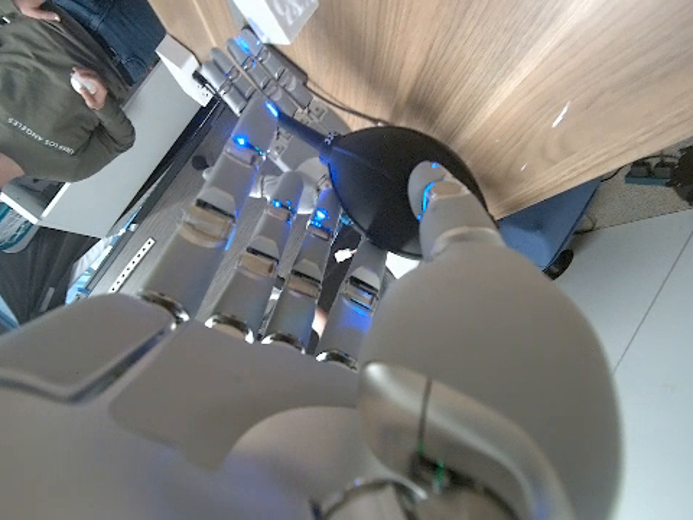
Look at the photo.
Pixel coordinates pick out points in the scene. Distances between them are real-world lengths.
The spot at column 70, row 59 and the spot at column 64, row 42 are 0.06 m apart.
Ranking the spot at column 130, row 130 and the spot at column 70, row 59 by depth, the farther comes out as the spot at column 130, row 130.
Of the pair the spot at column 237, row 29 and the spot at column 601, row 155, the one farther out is the spot at column 237, row 29.
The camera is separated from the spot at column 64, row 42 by 1.23 m.
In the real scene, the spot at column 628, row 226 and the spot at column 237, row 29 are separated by 1.85 m, point to point.
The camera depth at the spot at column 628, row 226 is 1.55 m.
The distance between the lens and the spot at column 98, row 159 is 1.51 m.
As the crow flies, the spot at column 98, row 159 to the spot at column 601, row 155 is 1.89 m.
